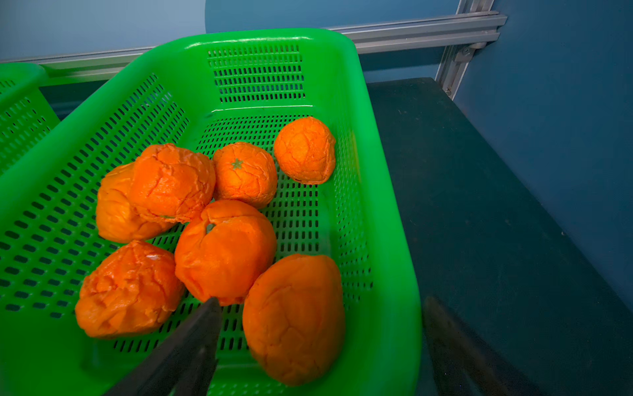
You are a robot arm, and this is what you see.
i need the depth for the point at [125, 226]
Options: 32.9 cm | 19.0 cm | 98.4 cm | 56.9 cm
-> 19.0 cm
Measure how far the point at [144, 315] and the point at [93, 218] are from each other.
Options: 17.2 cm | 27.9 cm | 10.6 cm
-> 10.6 cm
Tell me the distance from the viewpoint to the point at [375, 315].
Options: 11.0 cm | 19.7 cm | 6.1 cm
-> 11.0 cm
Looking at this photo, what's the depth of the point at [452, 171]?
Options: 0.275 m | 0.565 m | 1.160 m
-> 0.275 m
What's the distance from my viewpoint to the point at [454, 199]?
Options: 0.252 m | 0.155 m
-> 0.252 m
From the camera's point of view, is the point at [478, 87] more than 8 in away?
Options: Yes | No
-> Yes
